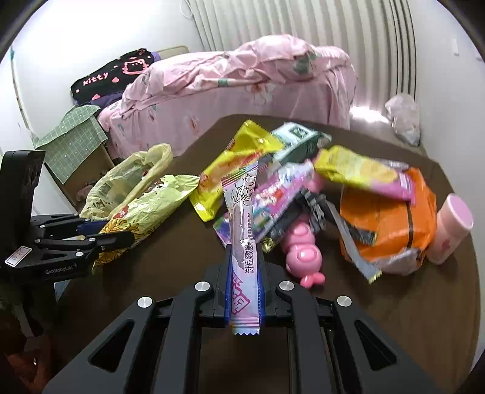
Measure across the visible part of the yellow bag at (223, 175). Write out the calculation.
Actual size: about 12.8 cm
Opposite edges: (193, 206), (267, 131)
Apparent size = sqrt((267 - 193)^2 + (206 - 131)^2) = 105 px
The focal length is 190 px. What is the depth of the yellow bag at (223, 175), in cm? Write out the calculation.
Distance from the camera = focal length * actual size / apparent size = 190 * 12.8 / 105 = 23.2 cm
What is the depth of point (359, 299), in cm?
12.3
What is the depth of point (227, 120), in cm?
41.5
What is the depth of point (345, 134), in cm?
31.9
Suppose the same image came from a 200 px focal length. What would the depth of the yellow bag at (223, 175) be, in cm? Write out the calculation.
Distance from the camera = focal length * actual size / apparent size = 200 * 12.8 / 105 = 24.4 cm
